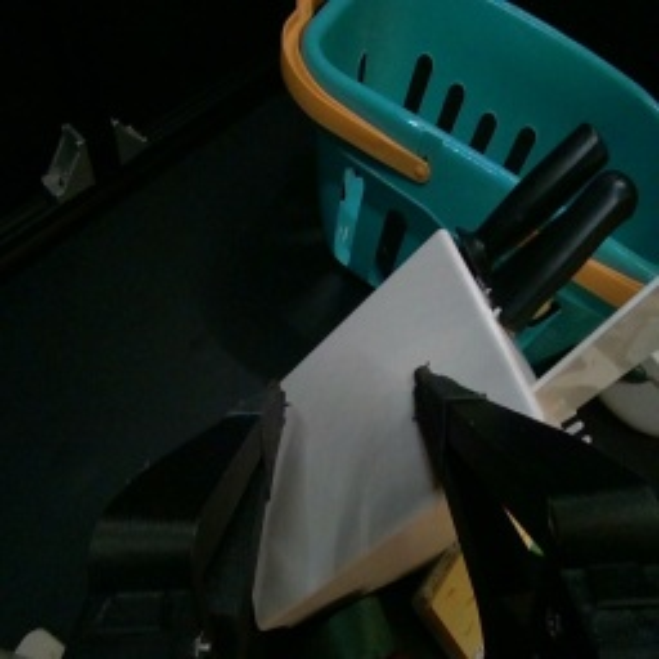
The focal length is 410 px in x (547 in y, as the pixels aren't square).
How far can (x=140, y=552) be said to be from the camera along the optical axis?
7.1 cm

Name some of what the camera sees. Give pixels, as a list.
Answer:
- pale grey-white slanted block (389,426)
- basket (490,117)

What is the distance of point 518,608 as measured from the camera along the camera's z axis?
0.319 ft

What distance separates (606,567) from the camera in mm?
69

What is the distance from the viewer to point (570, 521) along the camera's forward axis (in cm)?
6.9

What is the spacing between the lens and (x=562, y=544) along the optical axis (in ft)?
0.225

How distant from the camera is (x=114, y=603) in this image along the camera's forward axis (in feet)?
0.230

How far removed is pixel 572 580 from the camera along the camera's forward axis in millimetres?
68

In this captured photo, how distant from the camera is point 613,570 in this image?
0.069 m
